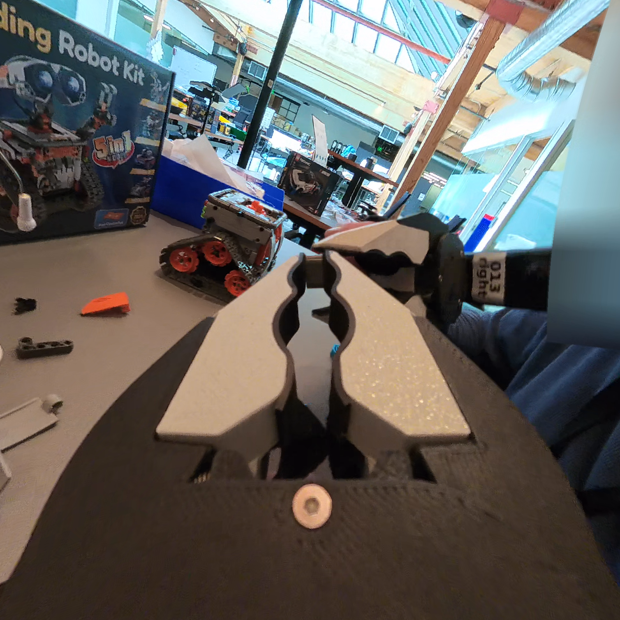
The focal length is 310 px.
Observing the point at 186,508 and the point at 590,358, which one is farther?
the point at 590,358

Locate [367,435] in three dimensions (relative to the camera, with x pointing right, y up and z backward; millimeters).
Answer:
(13, -27, -70)

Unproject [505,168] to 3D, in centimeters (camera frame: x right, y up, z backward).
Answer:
(258.2, 187.2, -396.9)

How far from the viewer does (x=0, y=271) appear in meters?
0.299

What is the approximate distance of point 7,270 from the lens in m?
0.304

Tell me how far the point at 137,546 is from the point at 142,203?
518mm

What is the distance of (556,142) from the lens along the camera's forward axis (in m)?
3.256

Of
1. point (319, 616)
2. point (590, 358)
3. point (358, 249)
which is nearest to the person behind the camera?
point (319, 616)

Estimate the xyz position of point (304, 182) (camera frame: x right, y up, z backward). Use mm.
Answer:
(-29, 784, -1869)

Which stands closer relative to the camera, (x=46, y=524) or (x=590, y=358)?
(x=46, y=524)

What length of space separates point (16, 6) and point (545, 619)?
1.451ft

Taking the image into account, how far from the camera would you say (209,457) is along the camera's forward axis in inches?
2.49

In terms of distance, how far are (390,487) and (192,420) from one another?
0.041m

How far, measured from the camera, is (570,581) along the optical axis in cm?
4.7

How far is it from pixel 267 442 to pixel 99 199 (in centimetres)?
45.2

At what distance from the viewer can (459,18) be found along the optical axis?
137.01 inches

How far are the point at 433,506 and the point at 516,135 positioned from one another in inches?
211.13

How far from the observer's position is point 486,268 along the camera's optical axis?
0.247 m

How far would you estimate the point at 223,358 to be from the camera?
82 mm

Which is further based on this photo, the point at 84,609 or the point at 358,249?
the point at 358,249

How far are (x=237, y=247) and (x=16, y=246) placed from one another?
23.2 cm

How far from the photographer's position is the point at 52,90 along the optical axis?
0.293 m

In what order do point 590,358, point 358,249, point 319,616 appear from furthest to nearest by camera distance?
point 590,358, point 358,249, point 319,616
